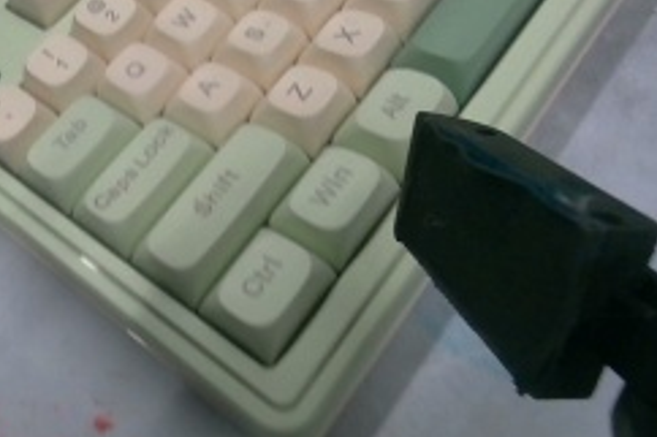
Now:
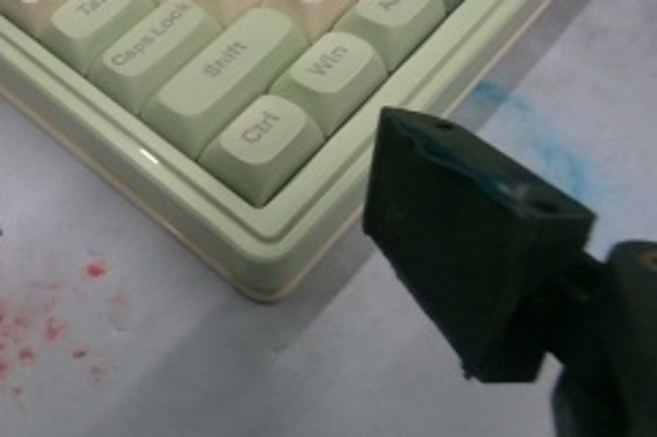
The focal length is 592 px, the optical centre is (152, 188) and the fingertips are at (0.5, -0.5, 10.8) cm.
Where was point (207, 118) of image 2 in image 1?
[203, 267]
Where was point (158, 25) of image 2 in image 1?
[142, 155]
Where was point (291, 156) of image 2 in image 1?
[300, 307]
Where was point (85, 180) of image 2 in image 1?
[84, 318]
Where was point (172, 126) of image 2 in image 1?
[166, 275]
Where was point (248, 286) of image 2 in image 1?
out of view
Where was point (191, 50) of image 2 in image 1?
[180, 181]
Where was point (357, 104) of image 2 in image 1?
[368, 231]
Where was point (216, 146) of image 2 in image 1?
[216, 300]
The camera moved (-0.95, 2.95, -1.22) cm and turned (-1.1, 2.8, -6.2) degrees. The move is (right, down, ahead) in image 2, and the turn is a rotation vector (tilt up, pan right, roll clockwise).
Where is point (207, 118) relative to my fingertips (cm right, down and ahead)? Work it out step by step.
Match in image 1: (203, 267)
Lens distortion: small
With the camera's turn undone = (203, 267) rotated by (1.1, -2.8, 6.2) degrees = (166, 259)
Disparity in y = 259 - 118 = 141 px
Pixels from centre = 259 - 188 = 71 px
Depth = (focal length * move down - pixels from centre * move ahead) / disparity = (592 * 2.95 - 71 * (-1.22)) / 141 = (1746.4 - (-86.62)) / 141 = 1833.02 / 141 = 13.0 cm
Right of the camera = (x - centre x) * depth / focal length = (207 - 152) * 13.0 / 592 = 1.2 cm
Down from the camera = (y - centre y) * depth / focal length = (118 - 188) * 13.0 / 592 = -1.5 cm
From the fingertips = (right, down, depth) - fingertips = (1.2, -1.5, 13.0) - (0.5, -0.5, 10.8) = (0.7, -1.0, 2.2) cm
Would closing now pinch that exact spot? no
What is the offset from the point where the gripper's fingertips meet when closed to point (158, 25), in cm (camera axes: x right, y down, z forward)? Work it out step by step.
Match in image 1: (142, 155)
Lens distortion: small
With the camera's turn undone = (142, 155) rotated by (1.1, -2.8, 6.2) degrees = (117, 141)
Disparity in y = 141 - 25 = 116 px
Pixels from centre = 141 - 188 = -47 px
Depth = (focal length * move down - pixels from centre * move ahead) / disparity = (592 * 2.95 - (-47) * (-1.22)) / 116 = (1746.4 - 57.34) / 116 = 1689.06 / 116 = 14.6 cm
Right of the camera = (x - centre x) * depth / focal length = (158 - 152) * 14.6 / 592 = 0.1 cm
Down from the camera = (y - centre y) * depth / focal length = (25 - 188) * 14.6 / 592 = -4.0 cm
From the fingertips = (right, down, depth) - fingertips = (0.1, -4.0, 14.6) - (0.5, -0.5, 10.8) = (-0.4, -3.5, 3.8) cm
Would closing now pinch that exact spot? no
